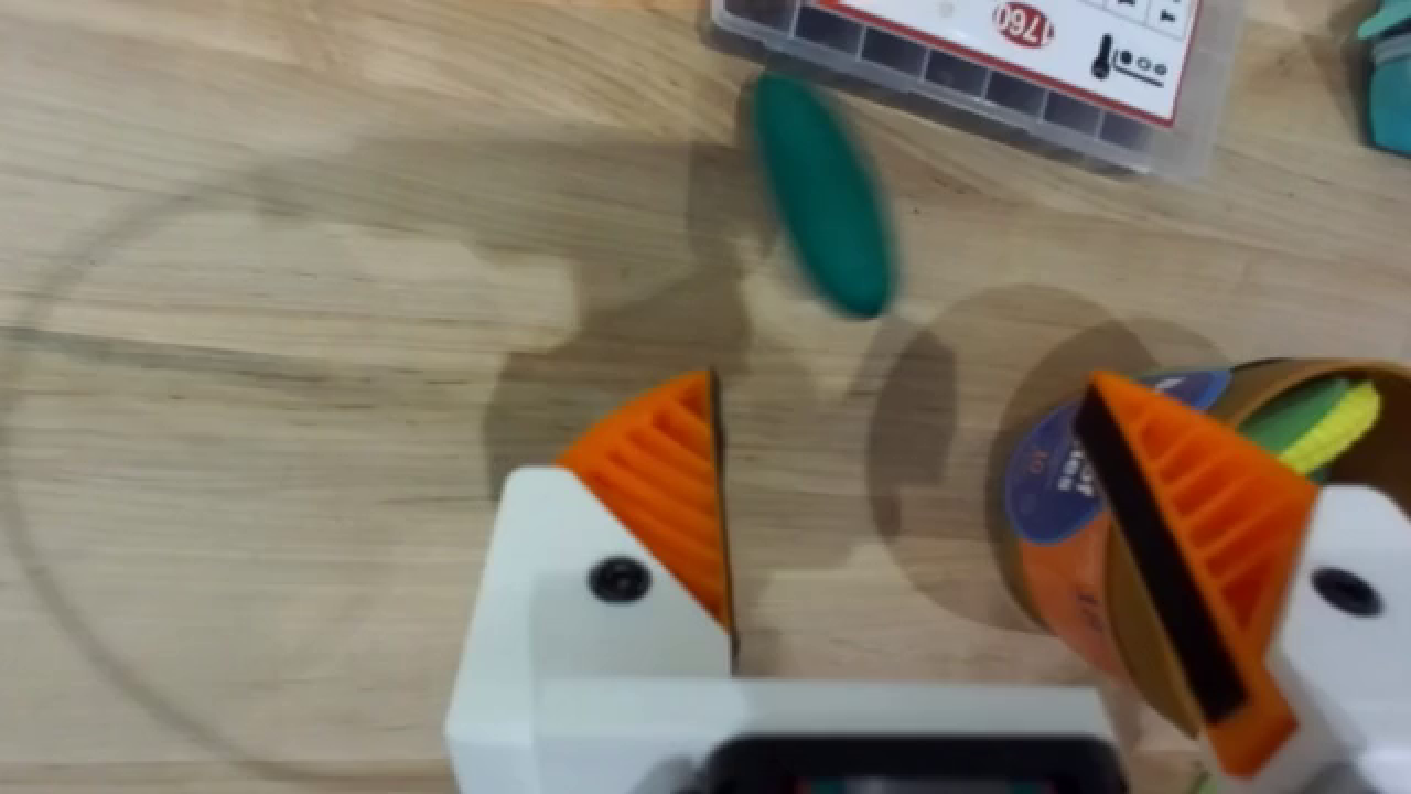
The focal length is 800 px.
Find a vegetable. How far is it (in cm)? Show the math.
Pixel: (823, 195)
Edge pixels: (775, 71), (876, 316)
Apparent size = sqrt((876 - 775)^2 + (316 - 71)^2) = 265 px
True size ≈ 9.2 cm
Depth = focal length * true size / apparent size = 800 * 9.2 / 265 = 27.8 cm
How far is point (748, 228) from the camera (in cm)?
30.0
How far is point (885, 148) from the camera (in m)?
0.31
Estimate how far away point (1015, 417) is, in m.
0.34
